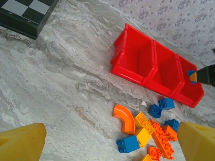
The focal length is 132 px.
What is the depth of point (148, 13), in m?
0.623
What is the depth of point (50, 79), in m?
0.318
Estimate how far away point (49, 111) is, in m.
0.286
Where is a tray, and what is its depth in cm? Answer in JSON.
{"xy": [131, 72], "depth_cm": 39.5}
